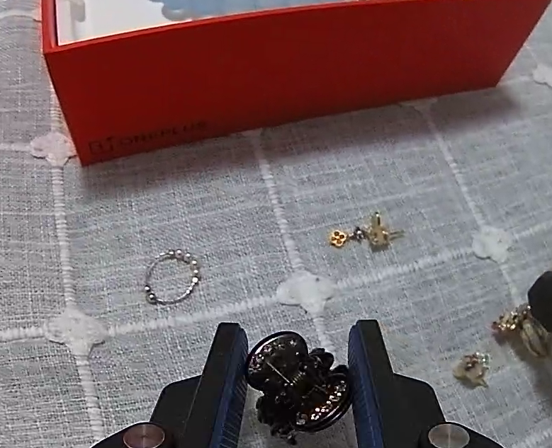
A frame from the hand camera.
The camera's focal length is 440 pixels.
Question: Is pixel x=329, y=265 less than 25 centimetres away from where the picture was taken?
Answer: yes

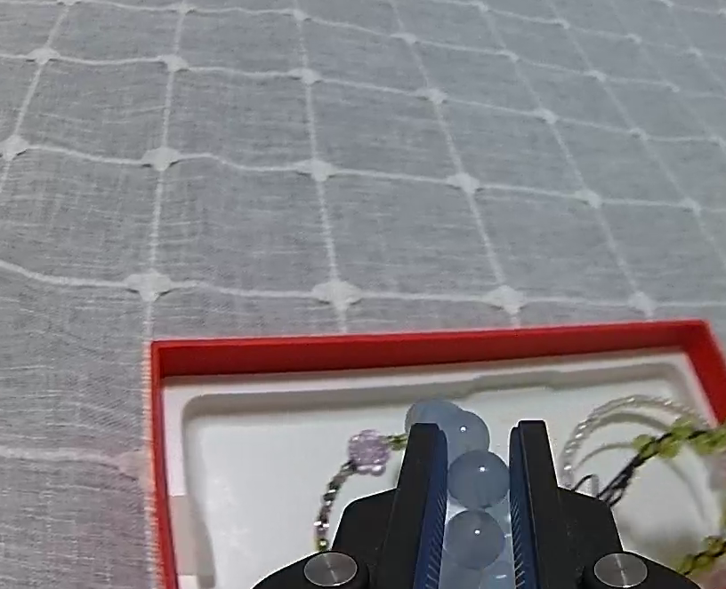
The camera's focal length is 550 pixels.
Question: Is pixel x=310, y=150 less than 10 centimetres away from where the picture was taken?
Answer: no

